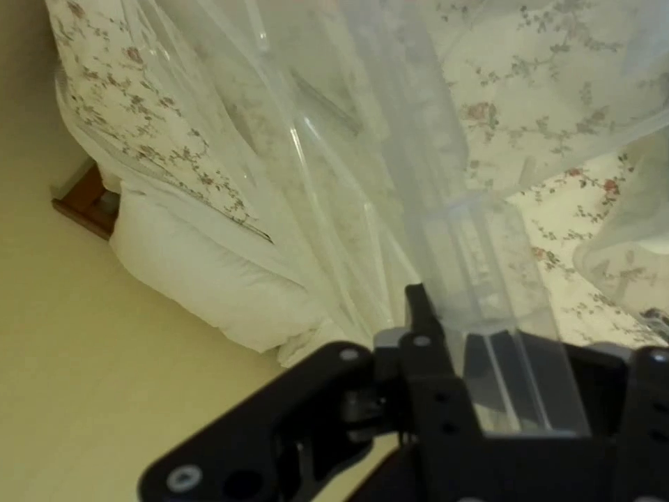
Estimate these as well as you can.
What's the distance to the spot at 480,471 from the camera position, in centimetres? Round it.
7 centimetres.
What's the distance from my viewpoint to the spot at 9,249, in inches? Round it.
66 inches.
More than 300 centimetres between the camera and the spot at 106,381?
Nope.
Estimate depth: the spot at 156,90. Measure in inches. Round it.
42 inches.
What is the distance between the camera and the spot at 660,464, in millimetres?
74 millimetres.
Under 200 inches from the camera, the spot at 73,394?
Yep.
